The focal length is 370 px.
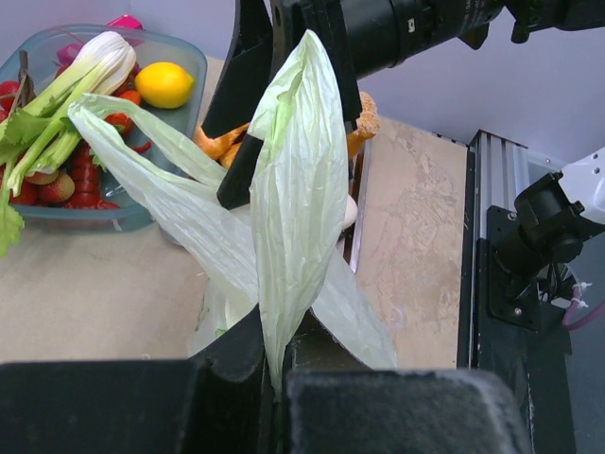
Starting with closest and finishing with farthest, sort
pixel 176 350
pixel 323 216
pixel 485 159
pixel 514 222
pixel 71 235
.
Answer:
pixel 323 216 → pixel 176 350 → pixel 71 235 → pixel 514 222 → pixel 485 159

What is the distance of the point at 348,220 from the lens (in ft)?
1.631

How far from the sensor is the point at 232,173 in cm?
20.9

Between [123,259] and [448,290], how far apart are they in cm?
41.4

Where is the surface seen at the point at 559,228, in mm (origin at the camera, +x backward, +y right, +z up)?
(-409, 281, 2)

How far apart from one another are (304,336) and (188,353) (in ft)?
1.108

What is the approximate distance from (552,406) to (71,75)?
0.687m

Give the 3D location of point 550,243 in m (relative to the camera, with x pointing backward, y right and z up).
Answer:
(-0.427, 0.283, -0.016)

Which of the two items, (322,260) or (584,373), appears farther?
(584,373)

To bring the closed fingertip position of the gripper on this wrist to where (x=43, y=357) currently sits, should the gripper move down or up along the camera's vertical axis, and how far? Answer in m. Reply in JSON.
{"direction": "down", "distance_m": 0.102}

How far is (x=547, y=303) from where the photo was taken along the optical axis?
0.501m

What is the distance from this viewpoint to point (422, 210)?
57.0 cm

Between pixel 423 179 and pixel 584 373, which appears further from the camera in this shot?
pixel 423 179

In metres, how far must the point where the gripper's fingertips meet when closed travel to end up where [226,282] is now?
0.078

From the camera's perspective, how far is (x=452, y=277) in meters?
0.508

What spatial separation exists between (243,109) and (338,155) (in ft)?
0.718

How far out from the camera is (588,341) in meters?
0.477

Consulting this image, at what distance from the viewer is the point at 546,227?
41.9 cm

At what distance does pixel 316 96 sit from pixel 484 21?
0.196m

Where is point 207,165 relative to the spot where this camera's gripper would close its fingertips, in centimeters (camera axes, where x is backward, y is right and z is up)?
(-6.5, -5.0, 6.2)

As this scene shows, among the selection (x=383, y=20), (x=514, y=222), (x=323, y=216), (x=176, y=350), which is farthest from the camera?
(x=514, y=222)

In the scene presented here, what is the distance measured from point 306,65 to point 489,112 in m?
0.695

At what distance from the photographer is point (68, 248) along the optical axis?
427 millimetres

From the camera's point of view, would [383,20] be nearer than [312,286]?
No

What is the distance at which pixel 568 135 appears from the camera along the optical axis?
0.662 metres

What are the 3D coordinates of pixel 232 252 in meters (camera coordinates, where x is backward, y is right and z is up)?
(-0.213, -0.044, -0.013)

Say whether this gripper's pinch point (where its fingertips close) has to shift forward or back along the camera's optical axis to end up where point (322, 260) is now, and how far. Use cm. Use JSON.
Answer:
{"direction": "back", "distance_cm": 6.0}
